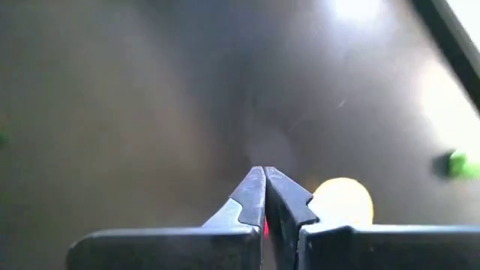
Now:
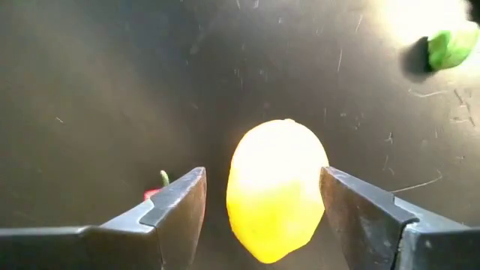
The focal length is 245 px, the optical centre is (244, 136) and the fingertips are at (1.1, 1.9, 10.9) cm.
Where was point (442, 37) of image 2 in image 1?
[460, 158]
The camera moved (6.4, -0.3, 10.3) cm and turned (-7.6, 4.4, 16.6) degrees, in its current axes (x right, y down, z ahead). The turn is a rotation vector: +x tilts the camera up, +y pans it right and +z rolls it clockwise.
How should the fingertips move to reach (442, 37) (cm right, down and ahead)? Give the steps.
Same point in image 1: (460, 158)
Lens distortion: small, but the shift is too small to rely on once the turn is undone
Depth ≈ 19.2 cm
Right of the camera ≈ 15.7 cm
Down from the camera ≈ -7.9 cm
From the fingertips = (right, down, depth) − fingertips = (15.7, -7.9, 19.2) − (1.1, 1.9, 10.9) = (14.6, -9.8, 8.3) cm
If I closed now, would that point be between the fingertips? no
